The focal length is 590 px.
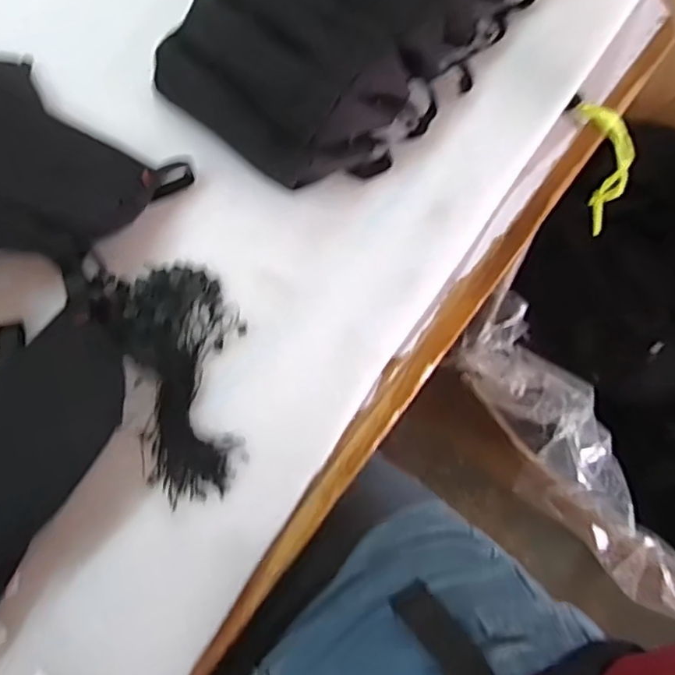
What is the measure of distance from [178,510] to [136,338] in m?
0.13

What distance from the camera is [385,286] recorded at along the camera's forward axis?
19.00 inches

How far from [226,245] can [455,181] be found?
7.66 inches

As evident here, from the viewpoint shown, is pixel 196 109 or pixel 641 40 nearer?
pixel 196 109

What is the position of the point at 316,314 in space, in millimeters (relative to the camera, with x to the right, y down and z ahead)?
(-20, -21, 473)

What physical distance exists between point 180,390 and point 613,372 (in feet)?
2.10

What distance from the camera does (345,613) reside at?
1.565ft

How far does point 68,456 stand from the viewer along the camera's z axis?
0.41 meters

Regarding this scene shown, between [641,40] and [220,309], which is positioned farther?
[641,40]

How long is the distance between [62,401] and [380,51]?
0.34 m

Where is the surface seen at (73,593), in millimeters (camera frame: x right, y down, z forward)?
(-186, 176, 414)

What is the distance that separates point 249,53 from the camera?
43.8 cm

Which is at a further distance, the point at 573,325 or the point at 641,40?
the point at 573,325

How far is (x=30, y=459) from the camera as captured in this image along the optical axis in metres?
0.41

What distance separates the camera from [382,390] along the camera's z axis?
1.546ft

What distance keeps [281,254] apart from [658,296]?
649mm

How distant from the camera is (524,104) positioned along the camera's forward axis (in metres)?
0.50

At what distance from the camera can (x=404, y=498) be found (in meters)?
0.58

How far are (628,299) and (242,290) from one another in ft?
2.07

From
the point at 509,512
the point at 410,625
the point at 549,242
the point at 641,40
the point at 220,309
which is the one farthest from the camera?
the point at 509,512

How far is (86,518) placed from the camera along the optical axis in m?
0.42

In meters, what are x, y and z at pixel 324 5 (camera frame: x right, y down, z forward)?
(-0.010, -0.248, 0.418)

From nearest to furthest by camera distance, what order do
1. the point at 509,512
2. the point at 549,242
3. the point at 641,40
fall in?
the point at 641,40
the point at 549,242
the point at 509,512
